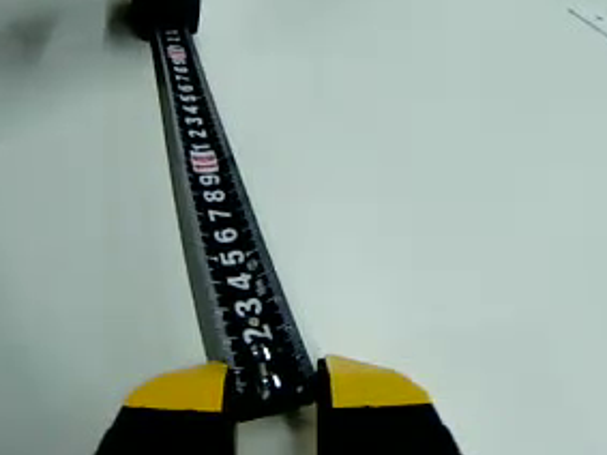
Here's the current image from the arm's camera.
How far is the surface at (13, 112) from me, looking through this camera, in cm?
It's about 21.4 centimetres away.
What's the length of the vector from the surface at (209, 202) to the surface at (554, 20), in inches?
Around 14.2 inches.
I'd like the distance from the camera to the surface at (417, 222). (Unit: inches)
Its depth is about 7.1 inches.
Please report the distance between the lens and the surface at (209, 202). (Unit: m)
The surface at (209, 202) sits about 0.164 metres away.
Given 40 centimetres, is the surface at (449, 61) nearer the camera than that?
yep
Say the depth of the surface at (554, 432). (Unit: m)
Depth: 0.125 metres.
